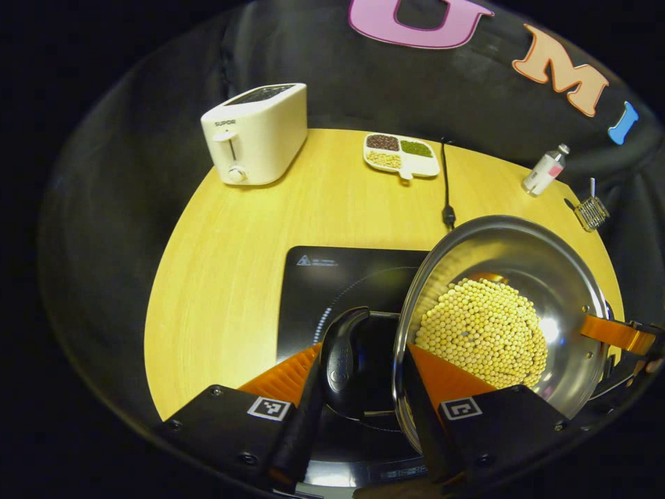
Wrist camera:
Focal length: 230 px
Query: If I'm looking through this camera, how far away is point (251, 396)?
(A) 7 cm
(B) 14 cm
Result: (A) 7 cm
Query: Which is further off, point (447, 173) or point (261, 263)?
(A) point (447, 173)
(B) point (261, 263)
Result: (A) point (447, 173)
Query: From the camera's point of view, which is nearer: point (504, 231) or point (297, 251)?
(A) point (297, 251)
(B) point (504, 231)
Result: (B) point (504, 231)
